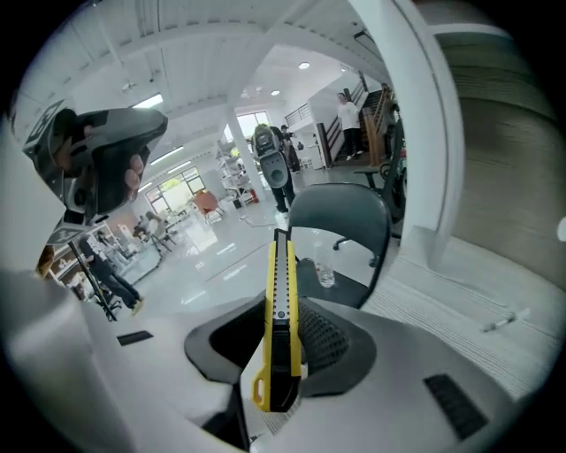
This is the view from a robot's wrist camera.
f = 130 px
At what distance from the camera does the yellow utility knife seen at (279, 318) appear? 9 cm
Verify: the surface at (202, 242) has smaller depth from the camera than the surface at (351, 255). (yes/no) no
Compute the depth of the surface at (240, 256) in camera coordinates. 177 cm
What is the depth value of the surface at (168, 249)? 268 cm
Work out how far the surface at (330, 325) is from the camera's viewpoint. 6 cm
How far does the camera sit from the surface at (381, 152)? 265 cm
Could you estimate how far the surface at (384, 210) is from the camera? 32 cm
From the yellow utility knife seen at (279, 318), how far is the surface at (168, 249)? 386 cm
